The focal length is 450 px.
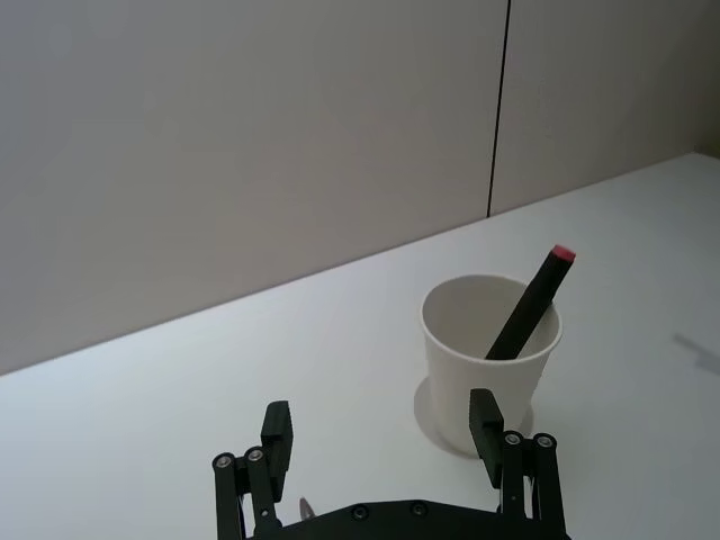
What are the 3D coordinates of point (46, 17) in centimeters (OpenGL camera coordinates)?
(-23.7, 18.5, -33.1)

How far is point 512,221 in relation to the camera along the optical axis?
23.63 inches

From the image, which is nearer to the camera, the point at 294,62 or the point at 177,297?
the point at 294,62

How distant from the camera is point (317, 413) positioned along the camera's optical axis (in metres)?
0.348

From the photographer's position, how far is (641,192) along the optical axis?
0.659 m

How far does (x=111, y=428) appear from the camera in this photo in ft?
1.124

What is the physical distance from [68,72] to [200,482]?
13.10 inches

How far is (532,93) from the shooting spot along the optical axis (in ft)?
1.811

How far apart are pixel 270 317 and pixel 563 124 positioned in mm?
463

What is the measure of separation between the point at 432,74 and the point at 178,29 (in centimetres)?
25.9

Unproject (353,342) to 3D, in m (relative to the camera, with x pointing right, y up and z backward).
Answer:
(-0.007, -0.074, -0.417)

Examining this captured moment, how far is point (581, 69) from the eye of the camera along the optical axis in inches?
22.17

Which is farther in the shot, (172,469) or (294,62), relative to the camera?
(294,62)

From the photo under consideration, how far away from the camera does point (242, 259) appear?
49.6 cm

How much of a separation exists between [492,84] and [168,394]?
0.476 m

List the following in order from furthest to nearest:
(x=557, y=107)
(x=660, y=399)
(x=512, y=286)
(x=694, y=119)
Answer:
1. (x=694, y=119)
2. (x=557, y=107)
3. (x=660, y=399)
4. (x=512, y=286)

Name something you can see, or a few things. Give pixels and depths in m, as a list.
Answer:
- cup [493,366]: 0.252 m

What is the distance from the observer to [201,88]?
398mm
